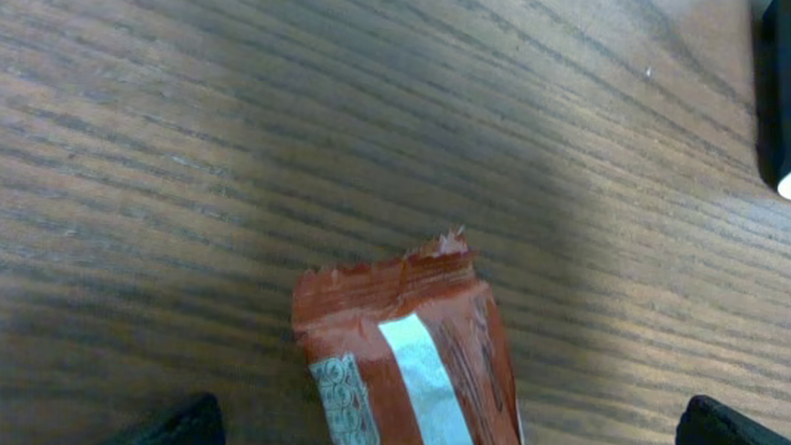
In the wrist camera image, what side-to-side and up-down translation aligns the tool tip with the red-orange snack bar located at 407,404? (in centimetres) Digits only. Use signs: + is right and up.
[-0.6, 1.2]
